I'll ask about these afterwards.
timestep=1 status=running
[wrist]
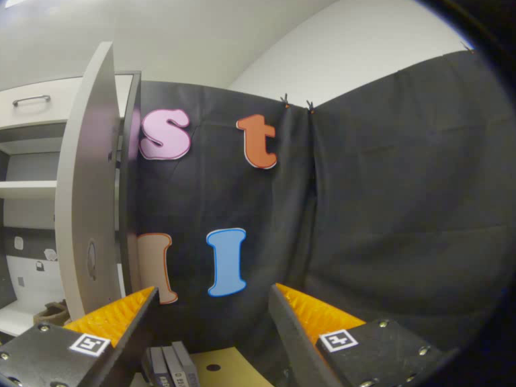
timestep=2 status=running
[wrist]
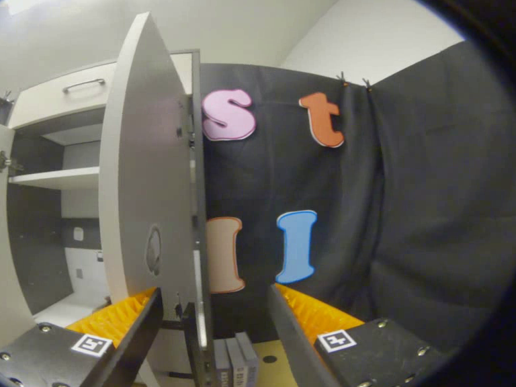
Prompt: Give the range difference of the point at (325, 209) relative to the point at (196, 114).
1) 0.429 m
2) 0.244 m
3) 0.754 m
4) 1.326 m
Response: 1

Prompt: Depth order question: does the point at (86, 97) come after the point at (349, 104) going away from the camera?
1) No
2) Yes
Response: 1

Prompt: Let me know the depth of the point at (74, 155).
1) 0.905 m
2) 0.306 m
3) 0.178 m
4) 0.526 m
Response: 4

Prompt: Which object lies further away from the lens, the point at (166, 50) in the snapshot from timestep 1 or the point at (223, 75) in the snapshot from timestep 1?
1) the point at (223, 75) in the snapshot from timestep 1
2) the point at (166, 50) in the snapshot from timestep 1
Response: 1

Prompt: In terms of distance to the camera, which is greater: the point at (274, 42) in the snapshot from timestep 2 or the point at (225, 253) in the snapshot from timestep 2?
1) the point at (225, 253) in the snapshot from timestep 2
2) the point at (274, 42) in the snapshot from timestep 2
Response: 2

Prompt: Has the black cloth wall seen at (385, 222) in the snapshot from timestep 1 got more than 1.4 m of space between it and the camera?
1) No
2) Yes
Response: 1

